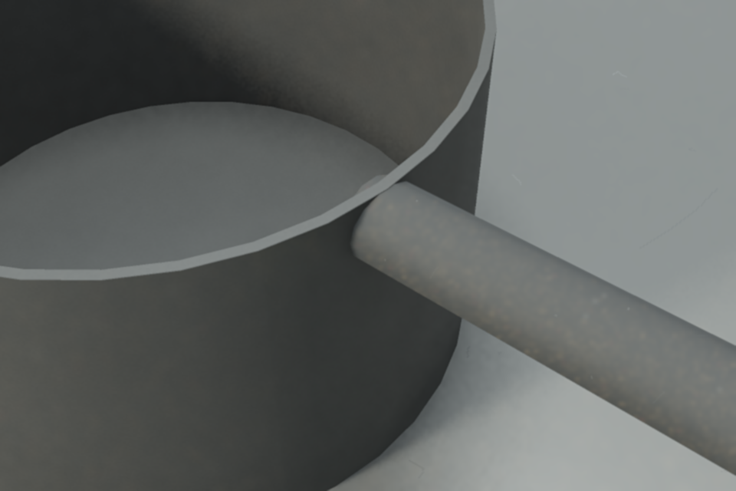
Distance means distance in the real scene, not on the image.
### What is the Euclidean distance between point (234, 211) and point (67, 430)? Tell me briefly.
About 5.6 inches apart.

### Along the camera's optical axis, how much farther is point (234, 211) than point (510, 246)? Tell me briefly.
By about 6.9 inches.

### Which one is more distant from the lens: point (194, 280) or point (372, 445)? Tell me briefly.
The farther one is point (372, 445).

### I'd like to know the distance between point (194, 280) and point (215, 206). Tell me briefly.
Around 6.7 inches.

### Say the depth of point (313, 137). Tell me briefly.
Point (313, 137) sits about 17.8 inches away.

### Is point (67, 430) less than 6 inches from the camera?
Nope.

